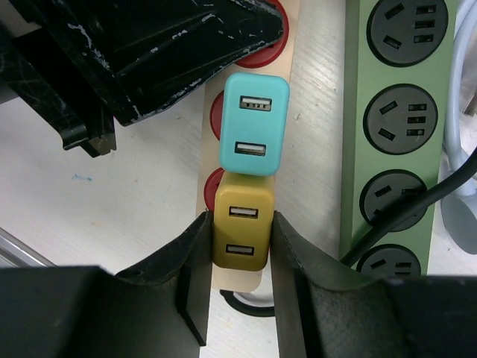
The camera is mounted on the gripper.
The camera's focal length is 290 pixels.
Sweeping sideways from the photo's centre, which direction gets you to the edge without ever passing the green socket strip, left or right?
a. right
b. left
b.
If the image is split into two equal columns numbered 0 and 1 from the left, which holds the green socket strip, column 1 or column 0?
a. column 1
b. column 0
a.
